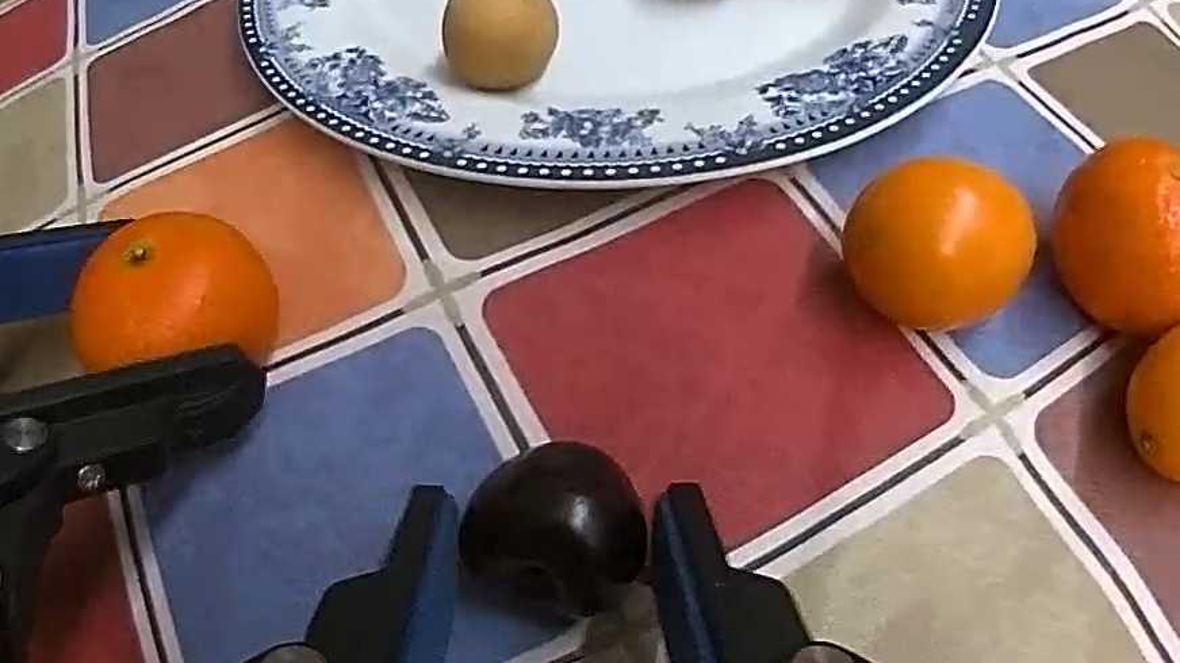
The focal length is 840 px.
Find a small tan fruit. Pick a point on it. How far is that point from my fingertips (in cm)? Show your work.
Where the fingertips would meet: at (560, 516), depth ≈ 12.9 cm
Small tan fruit: at (500, 22), depth ≈ 17.9 cm
Forward = object depth − fingertip depth = 17.9 − 12.9 = 5.0 cm
Right of the fingertips ≈ -1.3 cm
Down from the fingertips ≈ -9.5 cm
Total distance = √(forward² + right² + down²) = √(5.0² + (-1.3)² + (-9.5)²) = 10.8 cm
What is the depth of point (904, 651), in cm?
11.5
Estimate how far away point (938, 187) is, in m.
0.134
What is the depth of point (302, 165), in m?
0.190
